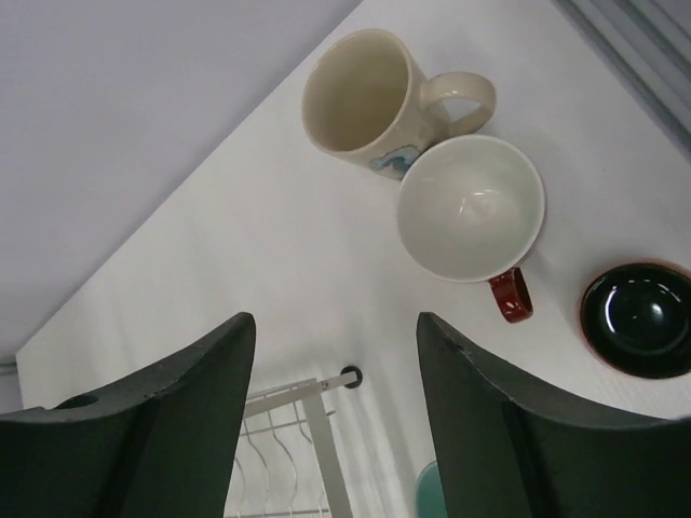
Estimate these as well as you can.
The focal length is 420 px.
[request] Which way should the end effector shift to line up with the mug near (373, 112), left or right?
[reply] The mug near (373, 112)? right.
[request] The mug near (373, 112): how far in front of the fingers, along the direction the hand points, in millimetres?
[reply] The mug near (373, 112): 255 millimetres.
